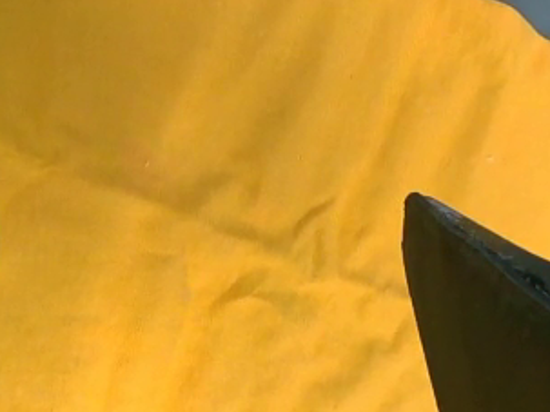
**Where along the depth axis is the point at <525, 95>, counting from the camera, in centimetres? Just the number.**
25.4

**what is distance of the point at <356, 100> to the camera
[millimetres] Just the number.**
227

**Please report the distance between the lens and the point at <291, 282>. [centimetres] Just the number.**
23.4

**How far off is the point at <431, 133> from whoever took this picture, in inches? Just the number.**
9.5

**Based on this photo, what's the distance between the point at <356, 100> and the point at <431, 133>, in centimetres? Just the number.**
3.1

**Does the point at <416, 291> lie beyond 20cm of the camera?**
No.

